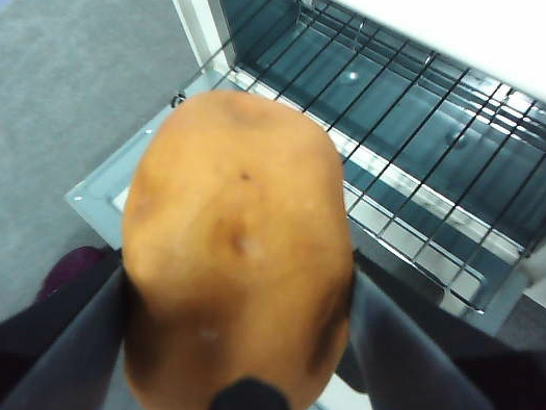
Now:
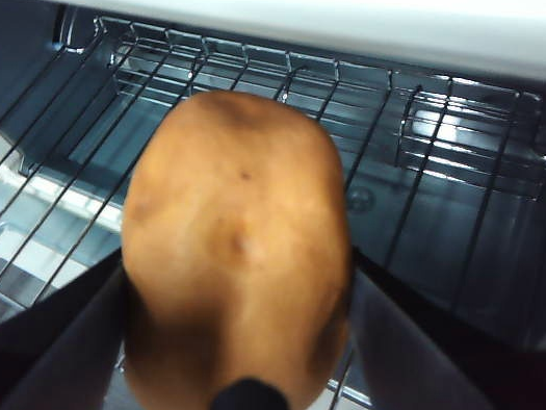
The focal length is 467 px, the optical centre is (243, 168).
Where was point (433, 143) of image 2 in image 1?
[523, 118]
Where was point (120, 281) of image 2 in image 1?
on the gripper
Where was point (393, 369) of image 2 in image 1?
on the gripper
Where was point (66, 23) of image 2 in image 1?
out of view
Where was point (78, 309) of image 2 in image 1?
on the gripper
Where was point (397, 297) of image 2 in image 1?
on the gripper
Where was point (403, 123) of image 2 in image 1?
[505, 98]
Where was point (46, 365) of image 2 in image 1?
on the gripper
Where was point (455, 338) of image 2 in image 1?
on the gripper
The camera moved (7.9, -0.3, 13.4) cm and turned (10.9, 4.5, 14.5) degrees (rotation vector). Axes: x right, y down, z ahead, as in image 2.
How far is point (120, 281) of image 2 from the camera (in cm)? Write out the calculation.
In image 1: it moves with the camera, so can't triangulate
Estimated depth ≈ 11.1 cm
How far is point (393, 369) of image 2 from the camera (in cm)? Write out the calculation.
In image 1: it moves with the camera, so can't triangulate
Estimated depth ≈ 10.1 cm
